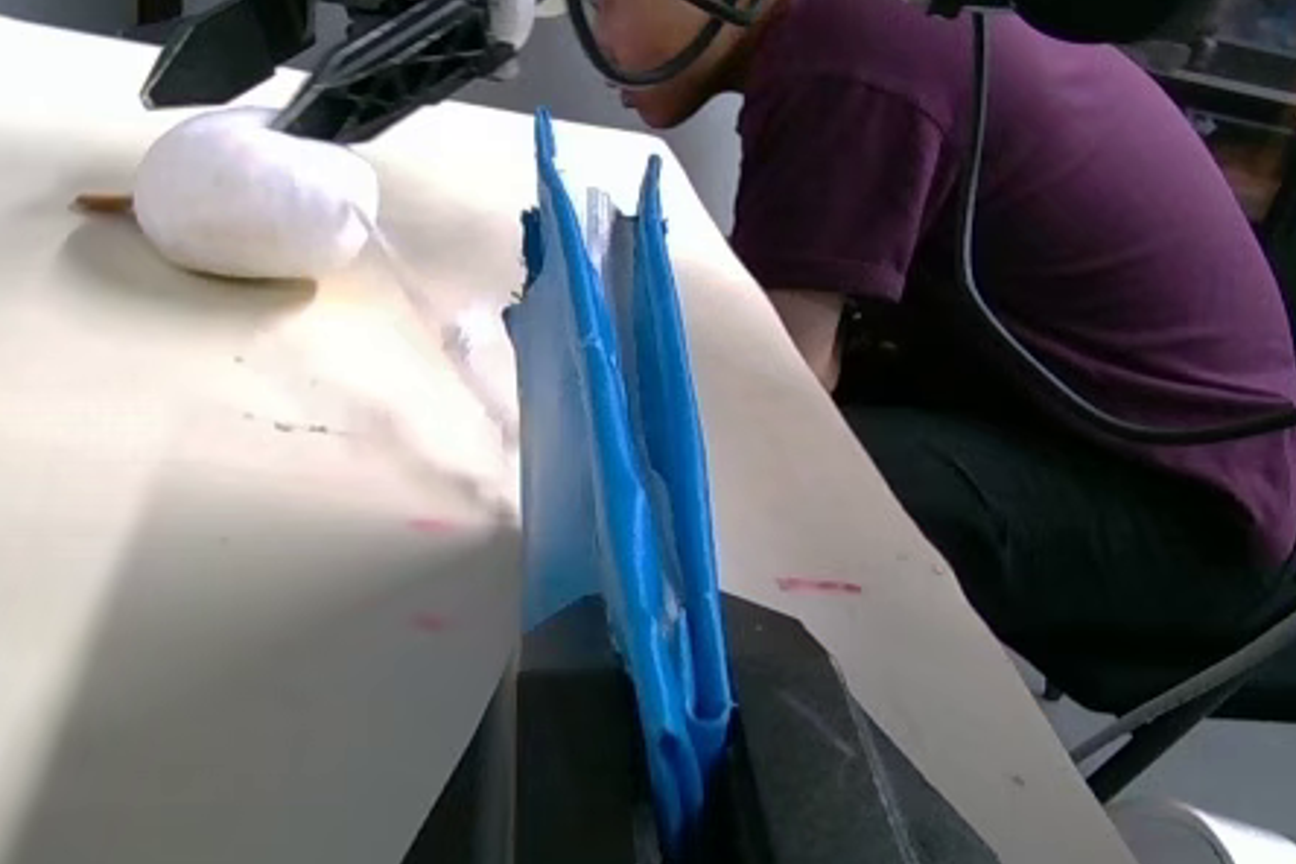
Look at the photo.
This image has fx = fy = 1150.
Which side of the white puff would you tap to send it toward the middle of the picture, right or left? Left.
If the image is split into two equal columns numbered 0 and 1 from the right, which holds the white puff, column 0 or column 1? Column 1.
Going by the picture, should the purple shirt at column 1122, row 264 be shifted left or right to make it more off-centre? Right.
